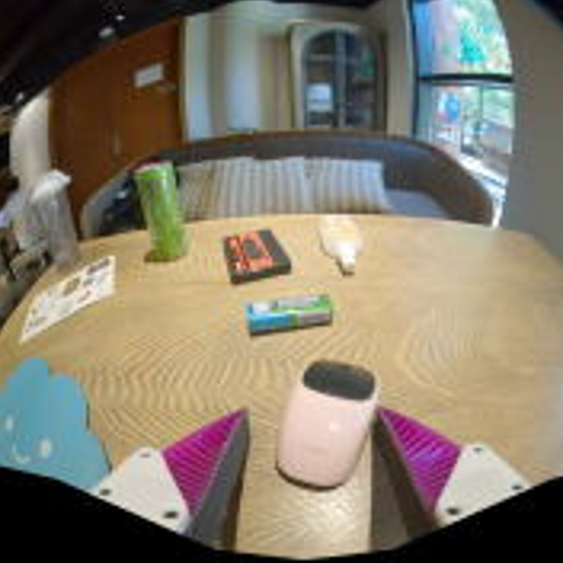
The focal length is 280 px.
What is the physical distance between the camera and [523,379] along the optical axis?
0.608 ft

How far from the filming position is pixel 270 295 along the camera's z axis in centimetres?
32.6

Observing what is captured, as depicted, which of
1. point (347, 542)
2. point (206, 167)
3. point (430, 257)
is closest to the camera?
point (347, 542)

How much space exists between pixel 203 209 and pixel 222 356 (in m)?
1.050

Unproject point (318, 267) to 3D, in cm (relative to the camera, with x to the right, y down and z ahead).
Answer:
(4.9, -2.0, 37.2)

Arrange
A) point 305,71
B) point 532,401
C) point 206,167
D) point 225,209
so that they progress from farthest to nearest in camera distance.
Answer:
point 305,71
point 206,167
point 225,209
point 532,401

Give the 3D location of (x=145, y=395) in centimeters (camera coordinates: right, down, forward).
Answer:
(-12.7, 10.0, 21.9)

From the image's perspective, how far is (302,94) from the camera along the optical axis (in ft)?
6.681

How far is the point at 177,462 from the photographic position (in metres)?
0.090

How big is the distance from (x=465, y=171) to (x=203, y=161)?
131.5cm

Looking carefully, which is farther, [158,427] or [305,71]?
[305,71]

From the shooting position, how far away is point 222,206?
3.593 feet

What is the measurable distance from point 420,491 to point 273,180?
1202mm

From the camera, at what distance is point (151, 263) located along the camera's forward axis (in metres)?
0.423

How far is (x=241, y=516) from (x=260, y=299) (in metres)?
0.232

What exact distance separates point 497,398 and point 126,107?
11.782 feet

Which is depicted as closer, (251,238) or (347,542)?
(347,542)

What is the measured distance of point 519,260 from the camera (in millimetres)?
369

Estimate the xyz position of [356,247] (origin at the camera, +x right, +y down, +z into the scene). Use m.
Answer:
(0.103, -0.048, 0.375)

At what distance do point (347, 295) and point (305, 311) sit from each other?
0.071 meters

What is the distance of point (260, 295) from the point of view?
327 millimetres

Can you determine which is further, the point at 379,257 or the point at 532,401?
the point at 379,257

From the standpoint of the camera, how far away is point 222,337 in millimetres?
276
